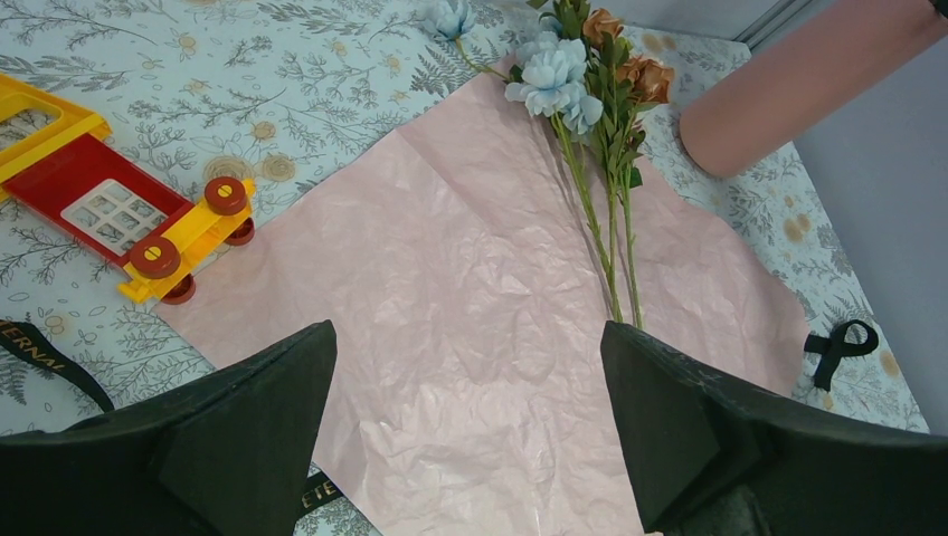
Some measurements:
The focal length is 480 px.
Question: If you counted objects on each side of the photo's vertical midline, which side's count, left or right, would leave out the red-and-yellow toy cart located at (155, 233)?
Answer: right

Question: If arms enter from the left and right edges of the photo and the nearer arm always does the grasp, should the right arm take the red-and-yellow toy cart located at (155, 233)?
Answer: no

